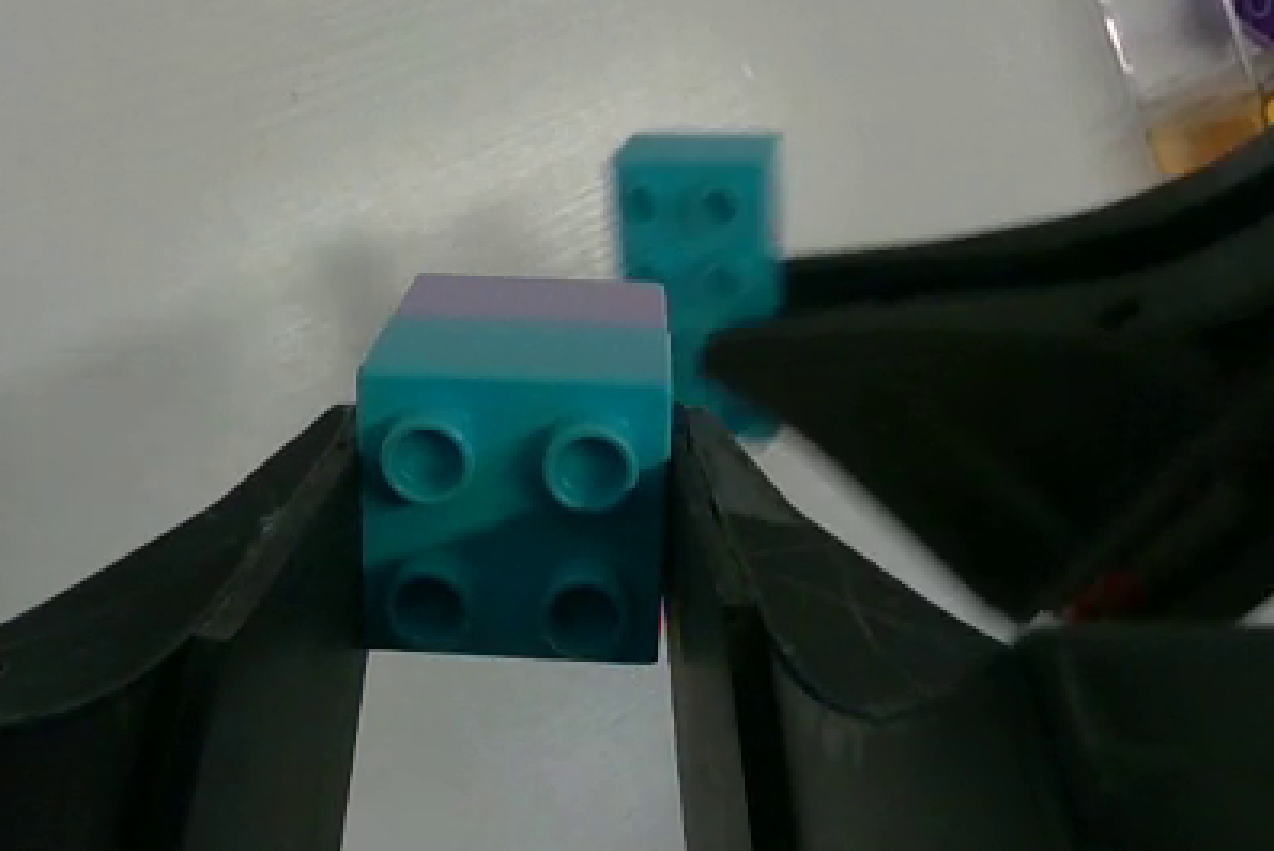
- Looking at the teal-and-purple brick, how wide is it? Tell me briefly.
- Looks like 3.0 cm.
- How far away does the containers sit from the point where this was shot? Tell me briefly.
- About 54.3 cm from the camera.
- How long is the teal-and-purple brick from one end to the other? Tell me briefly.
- Around 4.4 cm long.
